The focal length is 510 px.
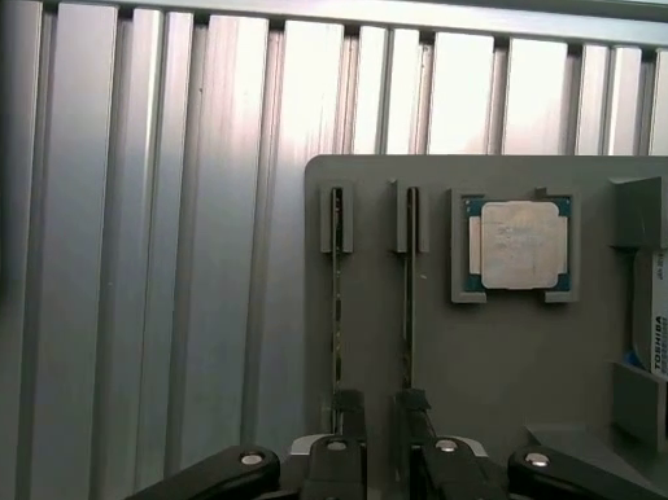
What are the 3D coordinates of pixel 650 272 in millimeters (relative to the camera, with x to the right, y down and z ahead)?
(152, 11, 242)

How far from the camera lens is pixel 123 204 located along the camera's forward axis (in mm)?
272

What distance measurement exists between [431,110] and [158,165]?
14.7 centimetres

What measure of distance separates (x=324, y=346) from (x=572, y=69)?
0.199m

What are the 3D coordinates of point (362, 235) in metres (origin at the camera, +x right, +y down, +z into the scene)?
(0.015, -0.008, 0.263)

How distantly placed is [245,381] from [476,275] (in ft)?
0.434

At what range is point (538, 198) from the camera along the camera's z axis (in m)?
0.255

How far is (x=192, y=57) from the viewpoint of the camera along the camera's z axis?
274 mm

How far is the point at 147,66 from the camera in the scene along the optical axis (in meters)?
0.270

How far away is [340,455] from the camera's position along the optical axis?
0.103 metres

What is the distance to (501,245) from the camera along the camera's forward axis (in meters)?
0.250

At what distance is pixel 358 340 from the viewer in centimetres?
26.4

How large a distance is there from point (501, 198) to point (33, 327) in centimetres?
25.5

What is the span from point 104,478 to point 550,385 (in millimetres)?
243

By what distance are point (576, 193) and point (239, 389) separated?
0.201 metres

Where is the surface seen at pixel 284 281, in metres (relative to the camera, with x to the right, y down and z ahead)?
(-0.026, 0.017, 0.270)

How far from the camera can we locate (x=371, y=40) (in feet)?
0.883

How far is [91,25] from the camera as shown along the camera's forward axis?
0.268 m
